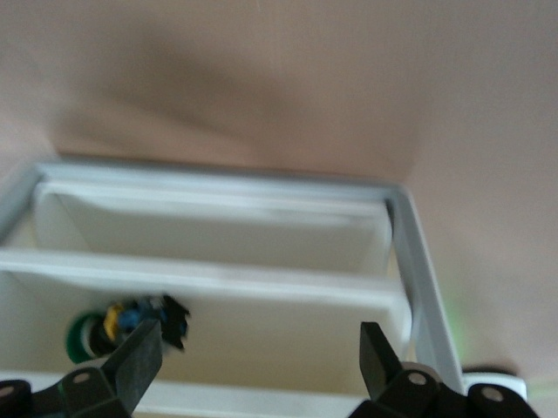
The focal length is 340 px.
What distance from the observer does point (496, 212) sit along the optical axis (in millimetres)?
264

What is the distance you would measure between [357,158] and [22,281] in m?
0.228

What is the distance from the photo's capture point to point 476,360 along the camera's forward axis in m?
0.488

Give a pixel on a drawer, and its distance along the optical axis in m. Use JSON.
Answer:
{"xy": [217, 327], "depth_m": 0.237}

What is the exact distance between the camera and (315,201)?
248 mm

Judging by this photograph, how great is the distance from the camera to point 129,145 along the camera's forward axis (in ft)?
0.794

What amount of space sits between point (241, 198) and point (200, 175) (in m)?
0.034

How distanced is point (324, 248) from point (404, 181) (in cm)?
8.2

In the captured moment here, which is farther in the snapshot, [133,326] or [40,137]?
[40,137]

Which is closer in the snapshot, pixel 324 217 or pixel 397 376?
pixel 397 376

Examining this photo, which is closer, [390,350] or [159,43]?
[390,350]

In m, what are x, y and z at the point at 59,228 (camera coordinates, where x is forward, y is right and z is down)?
(0.257, -0.170, 0.012)

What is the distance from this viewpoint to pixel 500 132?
0.211 m

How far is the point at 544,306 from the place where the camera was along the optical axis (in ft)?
1.188

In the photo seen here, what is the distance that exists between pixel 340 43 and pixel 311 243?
0.150 metres

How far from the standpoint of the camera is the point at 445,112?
0.204m

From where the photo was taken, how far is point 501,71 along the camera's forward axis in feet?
0.600

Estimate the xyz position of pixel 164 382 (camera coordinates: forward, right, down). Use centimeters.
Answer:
(17.0, -6.0, 8.6)
